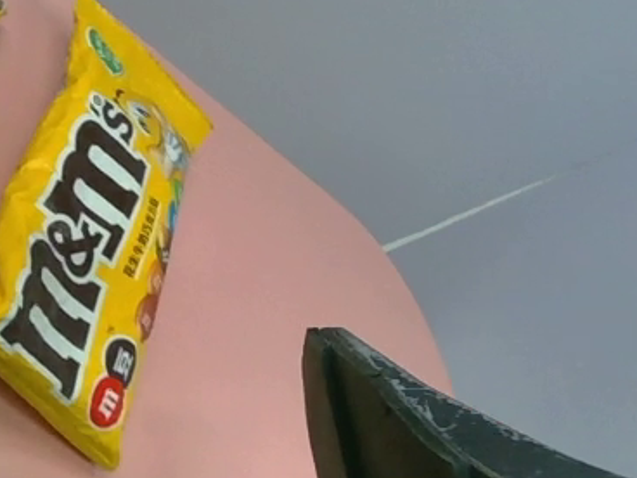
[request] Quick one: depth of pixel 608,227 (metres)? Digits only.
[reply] 0.748
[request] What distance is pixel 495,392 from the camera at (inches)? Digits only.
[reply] 29.4
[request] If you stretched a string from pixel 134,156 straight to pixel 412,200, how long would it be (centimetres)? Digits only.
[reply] 60.0
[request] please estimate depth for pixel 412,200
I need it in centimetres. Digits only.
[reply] 78.3
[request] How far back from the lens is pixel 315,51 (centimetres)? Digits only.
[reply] 55.9
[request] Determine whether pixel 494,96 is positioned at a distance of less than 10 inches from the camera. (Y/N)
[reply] N
